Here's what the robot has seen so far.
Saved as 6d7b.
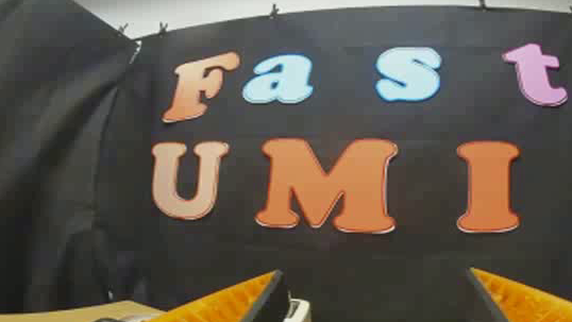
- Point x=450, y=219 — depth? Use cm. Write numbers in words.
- seventy-nine centimetres
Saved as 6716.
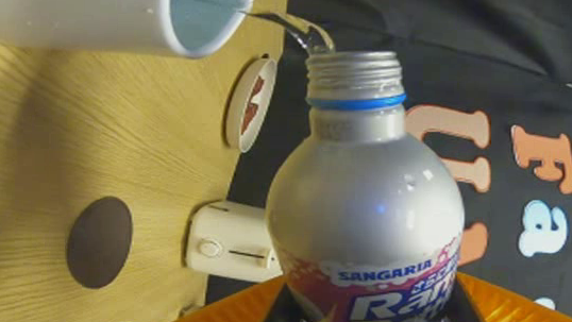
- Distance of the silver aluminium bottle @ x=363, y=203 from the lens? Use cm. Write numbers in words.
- nine centimetres
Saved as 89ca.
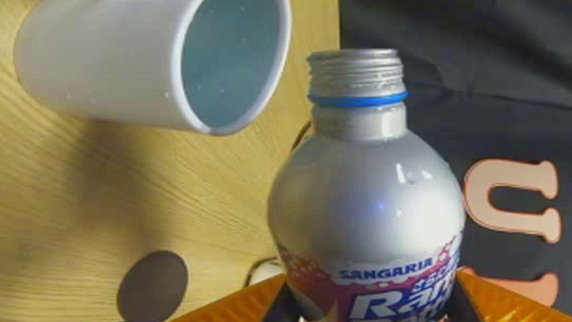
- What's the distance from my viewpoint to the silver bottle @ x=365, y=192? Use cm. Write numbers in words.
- nine centimetres
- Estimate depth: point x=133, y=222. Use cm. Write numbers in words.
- twenty-four centimetres
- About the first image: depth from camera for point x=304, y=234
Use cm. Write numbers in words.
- ninety-one centimetres
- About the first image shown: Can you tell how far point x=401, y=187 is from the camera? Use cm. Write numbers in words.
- eighty-five centimetres
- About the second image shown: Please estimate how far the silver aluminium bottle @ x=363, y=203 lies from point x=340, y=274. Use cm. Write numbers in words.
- three centimetres
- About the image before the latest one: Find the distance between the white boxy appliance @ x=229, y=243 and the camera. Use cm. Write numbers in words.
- fifty-one centimetres
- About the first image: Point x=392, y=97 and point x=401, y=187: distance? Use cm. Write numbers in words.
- twenty-nine centimetres
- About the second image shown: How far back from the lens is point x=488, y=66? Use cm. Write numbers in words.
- eighty-eight centimetres
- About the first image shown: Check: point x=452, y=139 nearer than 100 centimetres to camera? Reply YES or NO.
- YES
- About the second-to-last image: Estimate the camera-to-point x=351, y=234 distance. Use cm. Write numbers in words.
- nine centimetres
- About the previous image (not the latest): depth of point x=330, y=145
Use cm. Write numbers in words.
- ten centimetres
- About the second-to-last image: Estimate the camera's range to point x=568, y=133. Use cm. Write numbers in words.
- eighty-four centimetres
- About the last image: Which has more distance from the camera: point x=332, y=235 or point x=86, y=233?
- point x=86, y=233
